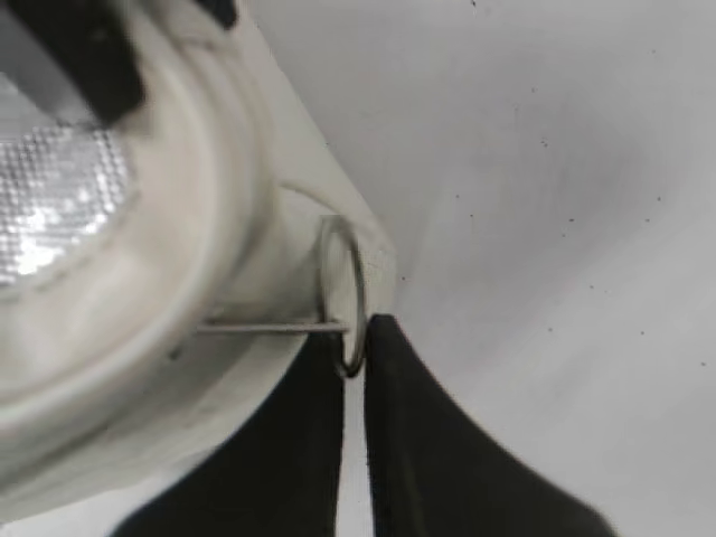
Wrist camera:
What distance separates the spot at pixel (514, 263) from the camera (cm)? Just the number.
18.0
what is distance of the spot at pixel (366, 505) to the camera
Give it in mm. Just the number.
174
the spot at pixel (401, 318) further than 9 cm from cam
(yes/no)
Yes.
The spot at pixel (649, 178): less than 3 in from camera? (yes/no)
No.
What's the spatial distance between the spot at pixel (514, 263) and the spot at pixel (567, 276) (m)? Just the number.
0.017
